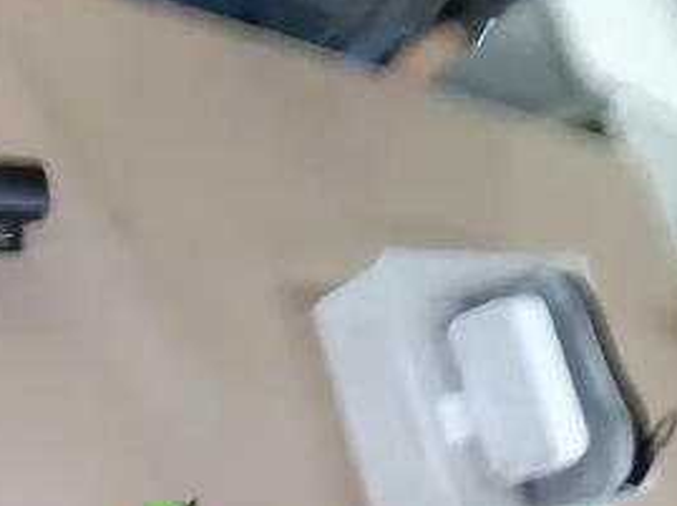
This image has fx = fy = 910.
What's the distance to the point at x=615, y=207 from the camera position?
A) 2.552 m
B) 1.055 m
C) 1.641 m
B)
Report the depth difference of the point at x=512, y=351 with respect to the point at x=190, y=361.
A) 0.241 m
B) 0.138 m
B)
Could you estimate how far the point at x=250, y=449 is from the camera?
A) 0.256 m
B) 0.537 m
B)
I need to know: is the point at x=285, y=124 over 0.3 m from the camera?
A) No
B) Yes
B)
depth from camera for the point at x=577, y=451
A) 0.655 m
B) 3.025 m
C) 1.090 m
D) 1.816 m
A)
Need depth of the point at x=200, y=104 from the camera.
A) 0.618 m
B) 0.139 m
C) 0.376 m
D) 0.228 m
A)
